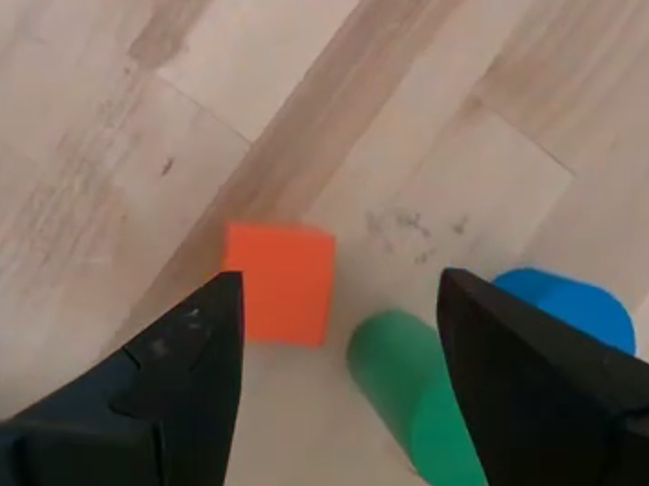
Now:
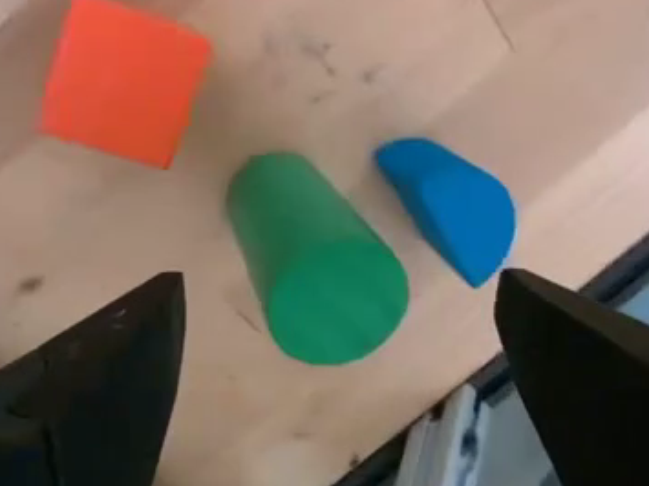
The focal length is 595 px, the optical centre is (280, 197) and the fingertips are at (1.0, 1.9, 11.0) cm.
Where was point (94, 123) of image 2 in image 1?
[261, 320]
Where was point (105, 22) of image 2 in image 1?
[254, 243]
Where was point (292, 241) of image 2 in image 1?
[417, 388]
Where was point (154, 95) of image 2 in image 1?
[301, 288]
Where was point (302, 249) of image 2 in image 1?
[424, 393]
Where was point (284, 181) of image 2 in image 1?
[397, 336]
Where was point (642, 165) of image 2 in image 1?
out of view
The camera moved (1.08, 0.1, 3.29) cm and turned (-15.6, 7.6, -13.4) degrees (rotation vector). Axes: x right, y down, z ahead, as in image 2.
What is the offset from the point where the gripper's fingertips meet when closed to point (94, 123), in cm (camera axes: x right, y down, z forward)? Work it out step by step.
Same point in image 1: (261, 320)
Lens distortion: small
Corrected for the turn = (261, 320) rotated by (15.6, -7.6, 13.4) degrees = (173, 141)
Shift in x = 173 − 94 = 79 px
Pixels from centre = 173 − 280 = -107 px
Depth = (focal length × move right − pixels from centre × move ahead) / shift = (595 × 1.08 − (-107) × 3.29) / 79 = (642.6 − (-352.03)) / 79 = 994.63 / 79 = 12.6 cm
Right of the camera = (x − centre x) × depth / focal length = (94 − 280) × 12.6 / 595 = -3.9 cm
Down from the camera = (y − centre y) × depth / focal length = (123 − 197) × 12.6 / 595 = -1.6 cm
From the fingertips = (right, down, depth) − fingertips = (-3.9, -1.6, 12.6) − (1.0, 1.9, 11.0) = (-4.9, -3.5, 1.6) cm
Would the fingertips close on that exact spot? no
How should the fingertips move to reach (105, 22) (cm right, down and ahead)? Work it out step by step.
Same point in image 1: (254, 243)
Lens distortion: small
Corrected for the turn = (254, 243) rotated by (15.6, -7.6, 13.4) degrees = (182, 63)
Shift in x = 182 − 105 = 77 px
Pixels from centre = 182 − 280 = -98 px
Depth = (focal length × move right − pixels from centre × move ahead) / shift = (595 × 1.08 − (-98) × 3.29) / 77 = (642.6 − (-322.42)) / 77 = 965.02 / 77 = 12.5 cm
Right of the camera = (x − centre x) × depth / focal length = (105 − 280) × 12.5 / 595 = -3.7 cm
Down from the camera = (y − centre y) × depth / focal length = (22 − 197) × 12.5 / 595 = -3.7 cm
From the fingertips = (right, down, depth) − fingertips = (-3.7, -3.7, 12.5) − (1.0, 1.9, 11.0) = (-4.7, -5.6, 1.5) cm
Would the fingertips close on that exact spot? no
